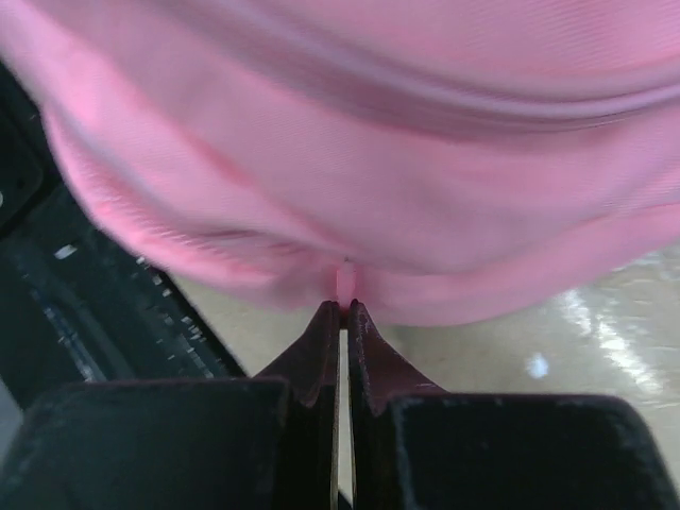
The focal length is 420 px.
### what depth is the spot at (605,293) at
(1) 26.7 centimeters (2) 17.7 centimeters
(2) 17.7 centimeters

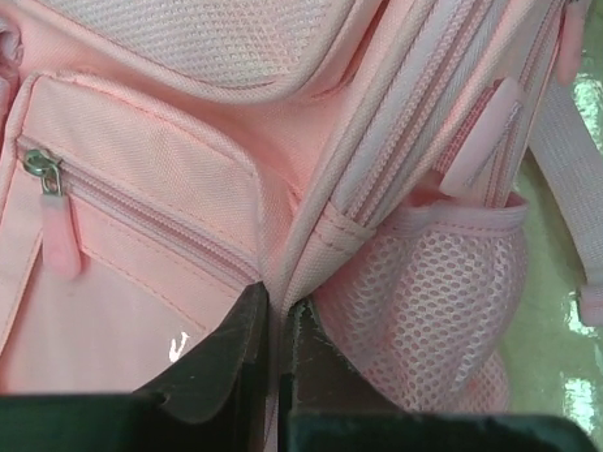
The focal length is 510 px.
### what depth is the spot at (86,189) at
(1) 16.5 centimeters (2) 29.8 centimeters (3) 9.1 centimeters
(1) 16.5 centimeters

